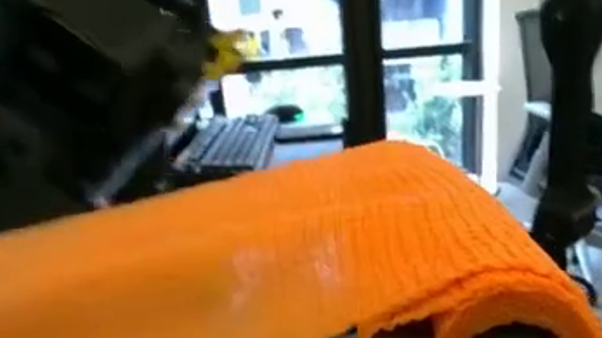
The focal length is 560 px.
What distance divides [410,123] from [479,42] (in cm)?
65.1

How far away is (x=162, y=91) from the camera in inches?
8.28

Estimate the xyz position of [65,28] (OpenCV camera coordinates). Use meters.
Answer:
(-0.074, -0.044, 0.196)

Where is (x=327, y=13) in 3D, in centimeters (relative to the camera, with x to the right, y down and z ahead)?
(16.3, -89.1, 334.6)

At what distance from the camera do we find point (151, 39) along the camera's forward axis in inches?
8.18

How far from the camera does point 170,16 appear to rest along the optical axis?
0.715 ft

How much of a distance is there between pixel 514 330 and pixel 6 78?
0.195 metres

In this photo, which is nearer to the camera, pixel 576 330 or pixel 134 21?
pixel 576 330

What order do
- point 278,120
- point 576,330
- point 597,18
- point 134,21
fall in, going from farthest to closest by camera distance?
point 278,120 → point 597,18 → point 134,21 → point 576,330

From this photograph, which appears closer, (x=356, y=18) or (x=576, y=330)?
(x=576, y=330)

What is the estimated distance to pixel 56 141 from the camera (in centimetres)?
21.6

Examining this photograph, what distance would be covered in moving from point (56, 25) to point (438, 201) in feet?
0.472

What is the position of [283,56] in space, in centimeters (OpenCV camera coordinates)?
(-8.6, -64.0, 335.3)

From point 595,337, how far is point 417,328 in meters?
0.028

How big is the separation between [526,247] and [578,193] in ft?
2.115

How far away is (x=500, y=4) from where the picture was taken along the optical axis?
322.4 centimetres

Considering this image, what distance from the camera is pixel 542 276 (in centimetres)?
8.3

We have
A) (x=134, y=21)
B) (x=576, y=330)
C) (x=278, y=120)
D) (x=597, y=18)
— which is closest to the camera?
(x=576, y=330)

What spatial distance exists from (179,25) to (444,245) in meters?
0.154

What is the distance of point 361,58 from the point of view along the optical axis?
0.580 m

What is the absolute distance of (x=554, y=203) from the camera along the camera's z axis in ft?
2.179

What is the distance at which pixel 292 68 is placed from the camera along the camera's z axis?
132.33 inches
